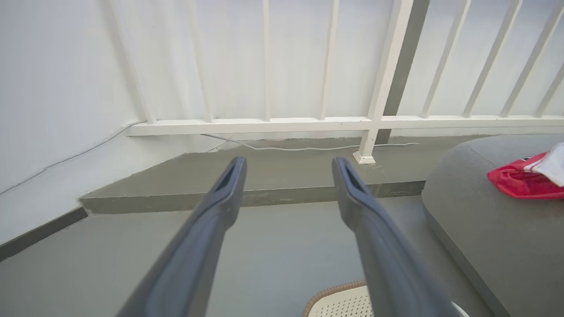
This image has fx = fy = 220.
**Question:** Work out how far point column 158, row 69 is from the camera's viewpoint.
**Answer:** 706 millimetres

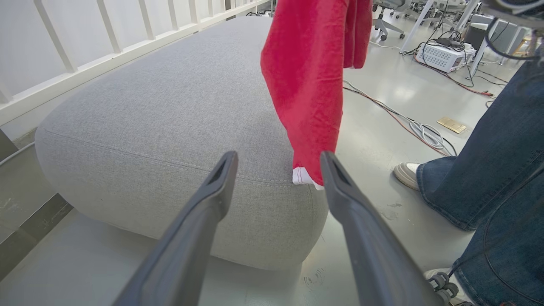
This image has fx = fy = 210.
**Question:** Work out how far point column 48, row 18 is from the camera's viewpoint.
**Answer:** 519 millimetres

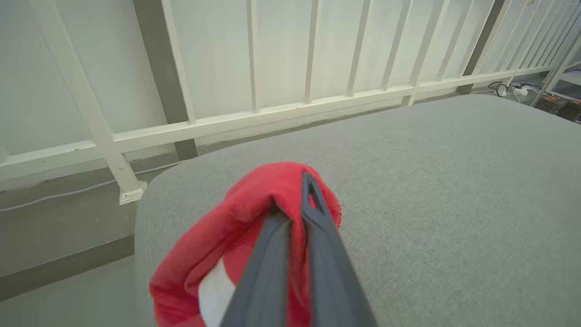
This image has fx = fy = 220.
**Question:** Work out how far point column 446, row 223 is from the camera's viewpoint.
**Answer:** 224 millimetres

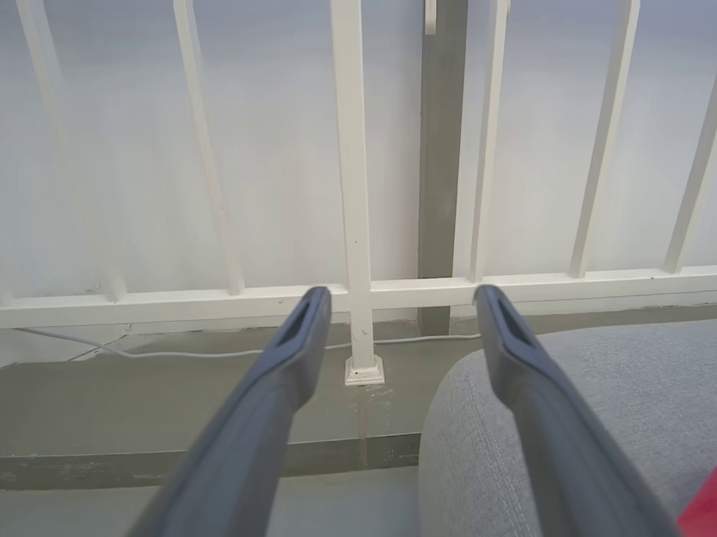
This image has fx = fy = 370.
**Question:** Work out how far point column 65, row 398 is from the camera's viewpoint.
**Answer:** 687 millimetres

